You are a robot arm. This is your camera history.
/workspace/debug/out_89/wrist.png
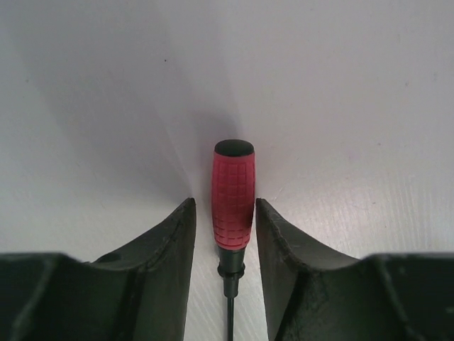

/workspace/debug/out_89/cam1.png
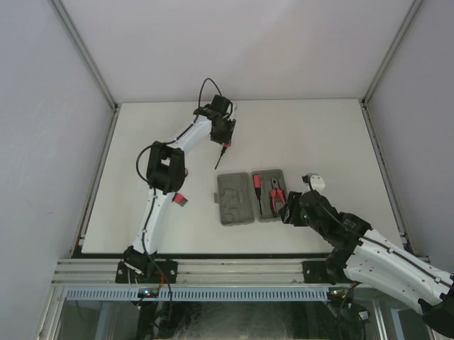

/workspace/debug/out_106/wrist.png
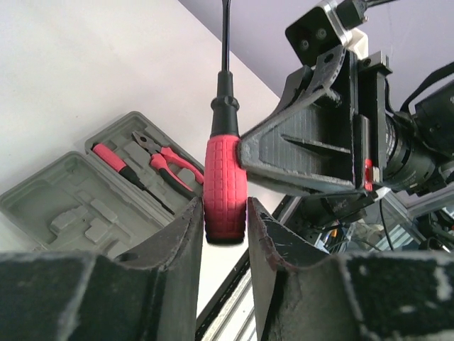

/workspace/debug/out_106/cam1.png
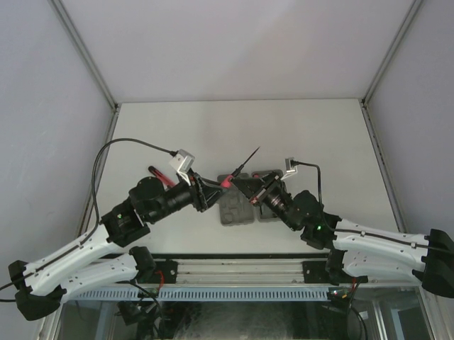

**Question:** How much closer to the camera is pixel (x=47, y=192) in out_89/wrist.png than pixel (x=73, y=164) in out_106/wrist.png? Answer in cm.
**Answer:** 26.9 centimetres

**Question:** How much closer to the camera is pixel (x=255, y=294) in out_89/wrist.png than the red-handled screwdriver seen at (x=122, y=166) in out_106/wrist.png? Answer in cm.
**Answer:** 24.3 centimetres

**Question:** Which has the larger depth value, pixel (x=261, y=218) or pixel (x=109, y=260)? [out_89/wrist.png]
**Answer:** Pixel (x=261, y=218)

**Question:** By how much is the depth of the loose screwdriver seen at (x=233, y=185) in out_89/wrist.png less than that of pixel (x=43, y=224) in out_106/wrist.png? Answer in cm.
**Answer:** 22.9 centimetres

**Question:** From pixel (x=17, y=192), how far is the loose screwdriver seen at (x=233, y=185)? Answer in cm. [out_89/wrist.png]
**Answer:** 10.8 centimetres

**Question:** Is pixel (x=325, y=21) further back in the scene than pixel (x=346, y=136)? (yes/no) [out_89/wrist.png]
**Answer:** No

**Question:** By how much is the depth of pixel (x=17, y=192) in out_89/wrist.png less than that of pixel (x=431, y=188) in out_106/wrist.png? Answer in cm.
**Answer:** 13.4 centimetres

